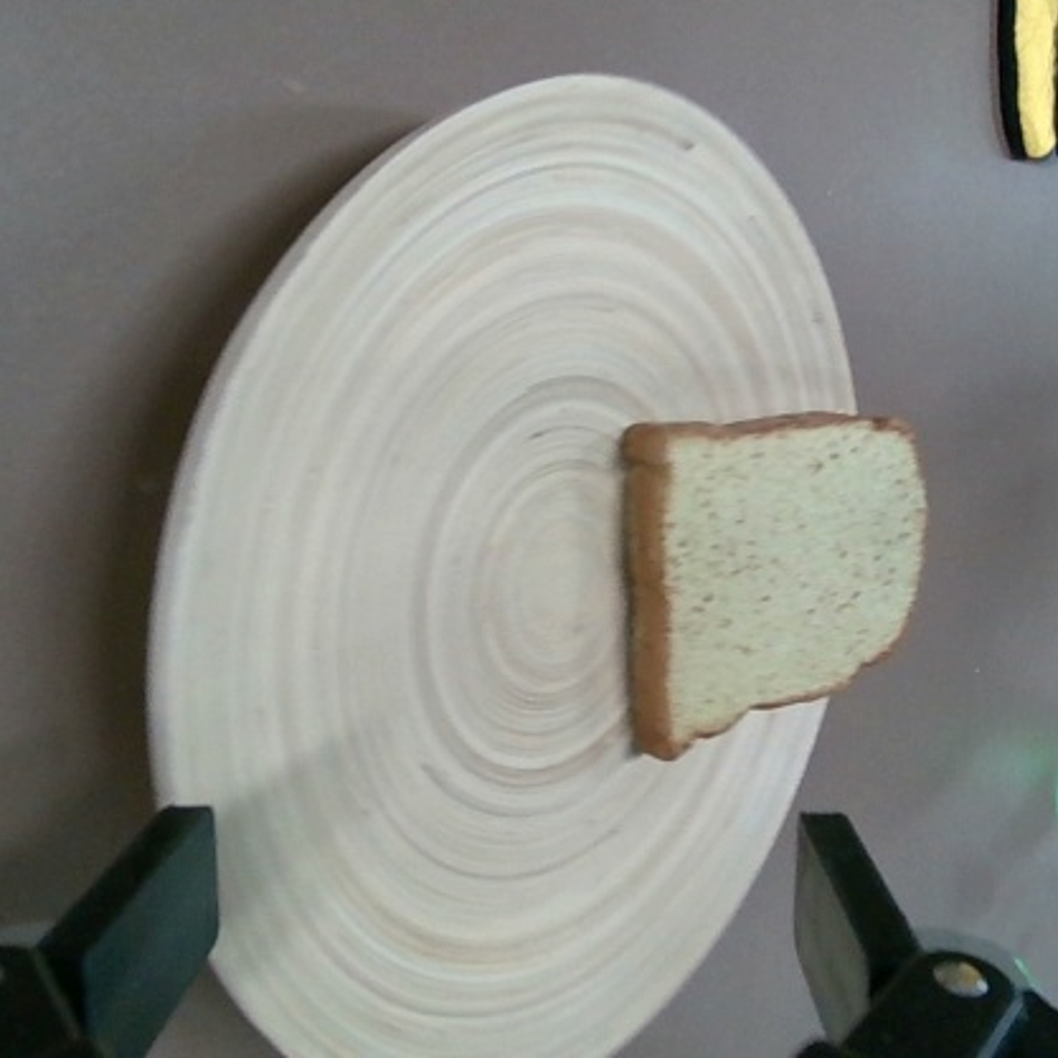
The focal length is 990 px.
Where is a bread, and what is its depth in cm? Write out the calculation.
Position in the image: (775, 531)
Edges: (771, 420), (781, 704)
Size in the image = sqrt((781 - 771)**2 + (704 - 420)**2) = 284 px
Real size ~ 10.7 cm
Depth = focal length * real size / size in the image = 990 * 10.7 / 284 = 37.3 cm
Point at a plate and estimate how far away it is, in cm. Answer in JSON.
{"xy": [465, 874], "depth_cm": 28.6}
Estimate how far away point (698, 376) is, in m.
0.350
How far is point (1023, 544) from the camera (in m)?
0.729
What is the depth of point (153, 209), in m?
0.218
